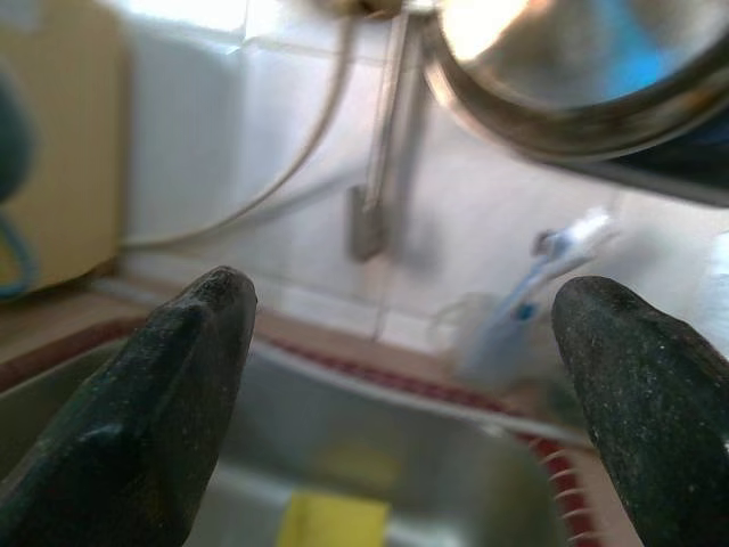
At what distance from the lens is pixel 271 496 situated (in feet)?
1.452

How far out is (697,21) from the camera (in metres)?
0.301

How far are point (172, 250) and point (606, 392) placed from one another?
1.691 feet

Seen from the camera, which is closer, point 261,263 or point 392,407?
point 392,407

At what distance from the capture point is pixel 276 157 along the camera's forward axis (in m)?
0.477

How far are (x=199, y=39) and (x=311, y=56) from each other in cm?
12.2

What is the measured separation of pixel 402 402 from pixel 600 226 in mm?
218

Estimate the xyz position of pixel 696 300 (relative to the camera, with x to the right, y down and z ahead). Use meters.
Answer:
(0.283, 0.028, 0.390)

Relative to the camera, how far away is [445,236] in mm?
462

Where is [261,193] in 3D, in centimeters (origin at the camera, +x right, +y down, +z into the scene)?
(-10.5, -7.5, 46.3)

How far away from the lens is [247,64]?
46.5 cm

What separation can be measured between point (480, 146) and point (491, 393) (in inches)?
9.15

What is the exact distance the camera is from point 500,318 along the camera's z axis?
0.402 m

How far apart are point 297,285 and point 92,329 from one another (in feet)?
0.652

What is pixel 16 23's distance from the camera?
1.106 ft

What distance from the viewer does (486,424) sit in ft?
1.280

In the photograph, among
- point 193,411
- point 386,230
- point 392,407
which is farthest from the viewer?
point 386,230

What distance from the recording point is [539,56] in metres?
0.348

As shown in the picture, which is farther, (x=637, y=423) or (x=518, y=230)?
(x=518, y=230)

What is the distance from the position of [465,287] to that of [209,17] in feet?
1.244

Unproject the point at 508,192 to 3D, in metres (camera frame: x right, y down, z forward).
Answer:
(0.138, -0.073, 0.440)

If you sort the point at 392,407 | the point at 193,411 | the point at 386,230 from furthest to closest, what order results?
the point at 386,230, the point at 392,407, the point at 193,411

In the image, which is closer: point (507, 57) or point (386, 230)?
point (507, 57)
